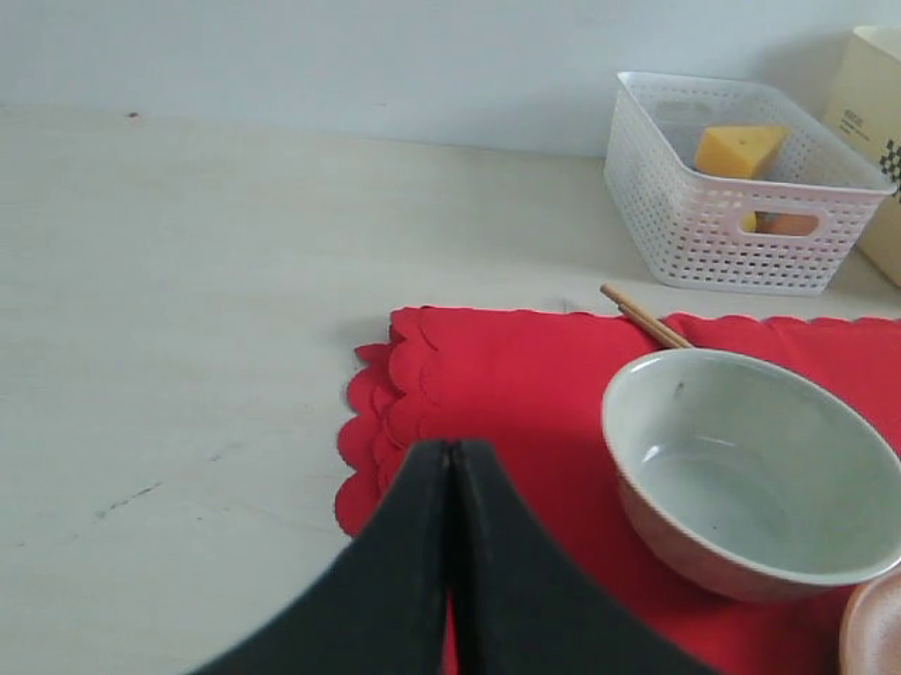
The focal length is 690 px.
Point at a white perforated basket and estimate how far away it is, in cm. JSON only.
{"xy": [680, 211], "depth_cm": 46.5}
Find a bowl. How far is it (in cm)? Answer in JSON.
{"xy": [762, 488], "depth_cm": 34.3}
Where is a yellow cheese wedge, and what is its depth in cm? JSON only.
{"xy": [729, 151], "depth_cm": 51.3}
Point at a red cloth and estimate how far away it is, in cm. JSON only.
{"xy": [508, 378], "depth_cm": 38.9}
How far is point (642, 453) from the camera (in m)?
0.354
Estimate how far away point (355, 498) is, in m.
0.320
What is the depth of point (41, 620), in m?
0.263
